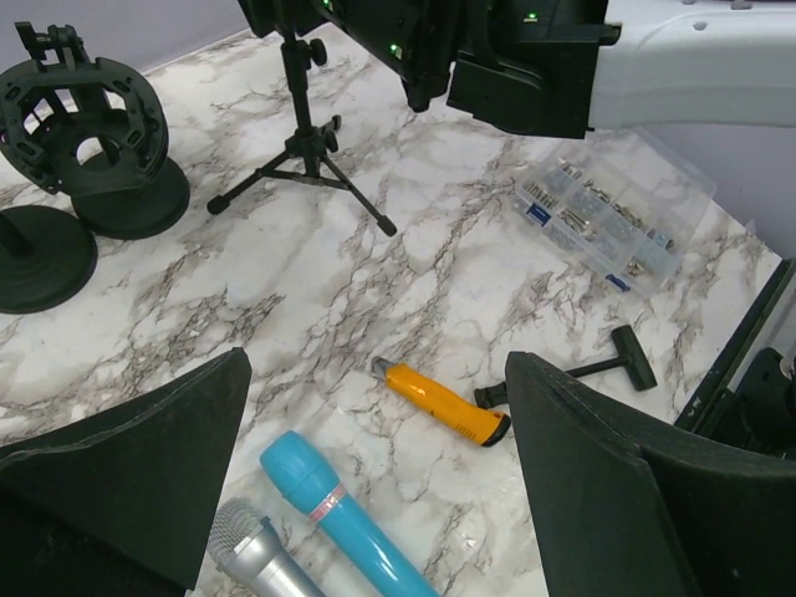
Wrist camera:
Q: How far is the black tripod stand near column 294, row 55 displaced sideways from the gripper fingers? Reply in plain English.
A: 7.8 cm left, roughly.
Q: Do we move right or left to line up with the blue microphone? Reply in plain English.
A: The answer is left.
Q: In the approach direction, what's the distance between the fingertips and the orange utility knife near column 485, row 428? Reply in plain English.
A: Still 12.0 cm.
Q: If I wanted my jaws lined up with the orange utility knife, how far would I slide sideways? Reply in plain English.
A: Around 8.5 cm right.
Q: Please report the distance between the lens and the blue microphone. Reply in plain English.
A: Around 38.5 cm.
